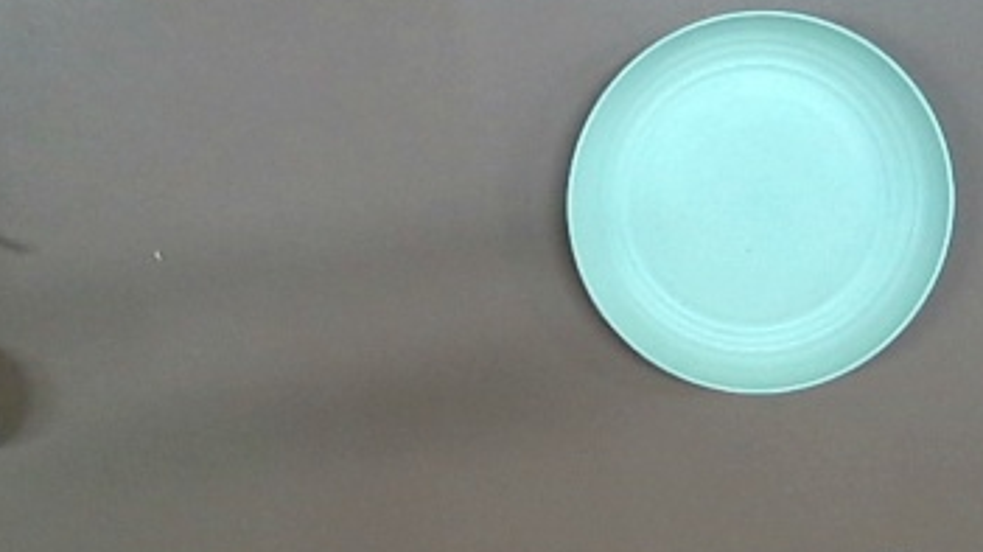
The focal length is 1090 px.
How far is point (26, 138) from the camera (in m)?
0.653
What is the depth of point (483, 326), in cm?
66.1
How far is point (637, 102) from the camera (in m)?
0.633
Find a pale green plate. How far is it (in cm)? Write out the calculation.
Location: (763, 169)
Opposite edges: (569, 201), (953, 201)
Span in pixels = 953 − 569 = 384 px
Real span ≈ 22.2 cm
Depth = focal length × real span / span in pixels = 1090 × 22.2 / 384 = 63.0 cm
